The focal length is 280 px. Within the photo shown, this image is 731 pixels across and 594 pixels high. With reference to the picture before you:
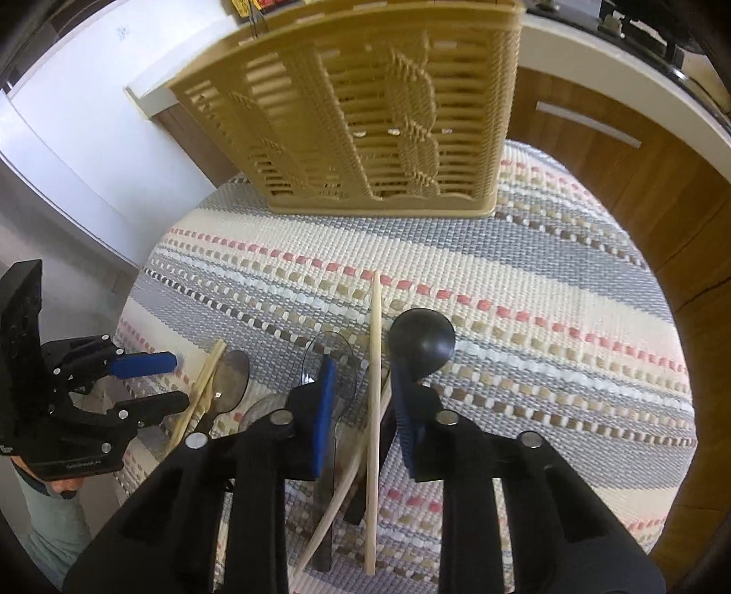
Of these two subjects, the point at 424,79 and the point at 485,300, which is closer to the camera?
the point at 424,79

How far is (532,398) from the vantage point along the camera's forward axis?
0.14 meters

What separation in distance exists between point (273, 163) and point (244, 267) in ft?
0.29

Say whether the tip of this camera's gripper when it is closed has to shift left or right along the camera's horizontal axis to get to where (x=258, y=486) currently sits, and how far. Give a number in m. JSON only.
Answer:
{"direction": "left", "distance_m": 0.026}

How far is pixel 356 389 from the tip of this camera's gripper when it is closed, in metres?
0.04

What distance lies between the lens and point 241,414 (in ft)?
0.57

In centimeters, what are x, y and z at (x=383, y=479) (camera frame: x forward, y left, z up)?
(14.0, -1.1, -10.7)

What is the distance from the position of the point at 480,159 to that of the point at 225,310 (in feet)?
0.69

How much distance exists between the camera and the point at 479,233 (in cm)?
17.9

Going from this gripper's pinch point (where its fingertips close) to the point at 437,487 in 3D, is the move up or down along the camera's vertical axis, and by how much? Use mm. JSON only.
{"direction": "down", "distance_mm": 73}

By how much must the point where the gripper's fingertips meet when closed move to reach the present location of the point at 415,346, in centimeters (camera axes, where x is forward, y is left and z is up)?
(2.5, -2.7, 0.9)

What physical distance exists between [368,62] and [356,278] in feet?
0.43

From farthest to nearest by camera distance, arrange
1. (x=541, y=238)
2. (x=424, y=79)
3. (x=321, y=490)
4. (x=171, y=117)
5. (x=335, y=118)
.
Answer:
(x=171, y=117), (x=541, y=238), (x=321, y=490), (x=335, y=118), (x=424, y=79)

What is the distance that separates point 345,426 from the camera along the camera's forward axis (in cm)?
15.7

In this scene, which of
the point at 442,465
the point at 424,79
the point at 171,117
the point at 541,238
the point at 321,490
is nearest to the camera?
the point at 442,465

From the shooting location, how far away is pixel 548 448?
0.192 feet

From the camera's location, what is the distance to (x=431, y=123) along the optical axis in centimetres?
11.5

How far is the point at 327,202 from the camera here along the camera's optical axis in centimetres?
19.9

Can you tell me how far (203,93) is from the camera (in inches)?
4.12

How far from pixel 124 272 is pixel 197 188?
0.25 meters

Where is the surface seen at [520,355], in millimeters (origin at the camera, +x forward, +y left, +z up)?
(147, -93, -34)

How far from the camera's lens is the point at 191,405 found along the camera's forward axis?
0.18m

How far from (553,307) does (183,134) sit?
632 millimetres

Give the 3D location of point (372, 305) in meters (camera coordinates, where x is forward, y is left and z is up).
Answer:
(0.176, -0.005, -0.005)

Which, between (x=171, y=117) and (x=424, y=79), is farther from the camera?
(x=171, y=117)

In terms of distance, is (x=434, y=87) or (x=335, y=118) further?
(x=335, y=118)

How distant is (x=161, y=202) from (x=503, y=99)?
0.61 m
